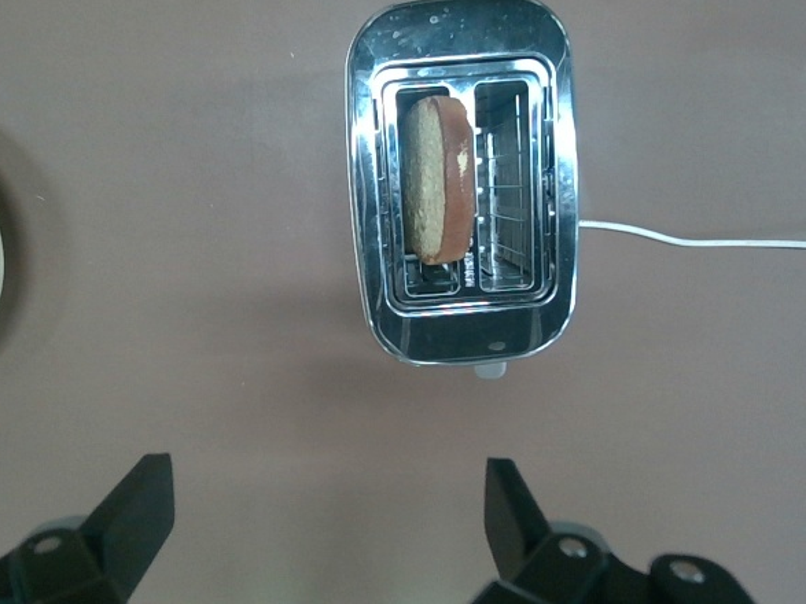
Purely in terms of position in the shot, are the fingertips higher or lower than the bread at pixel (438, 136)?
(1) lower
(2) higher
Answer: (1)
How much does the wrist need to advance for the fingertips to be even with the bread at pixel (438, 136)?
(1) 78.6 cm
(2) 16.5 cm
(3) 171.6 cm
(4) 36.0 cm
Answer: (2)
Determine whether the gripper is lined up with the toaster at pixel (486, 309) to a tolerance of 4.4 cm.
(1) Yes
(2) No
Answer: (2)
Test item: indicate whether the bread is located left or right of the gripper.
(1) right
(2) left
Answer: (1)
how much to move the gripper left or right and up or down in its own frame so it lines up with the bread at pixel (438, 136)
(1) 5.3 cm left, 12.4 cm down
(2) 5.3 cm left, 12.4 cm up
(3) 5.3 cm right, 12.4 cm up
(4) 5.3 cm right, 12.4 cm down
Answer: (3)
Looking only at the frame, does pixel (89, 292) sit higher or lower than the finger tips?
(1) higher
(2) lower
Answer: (1)
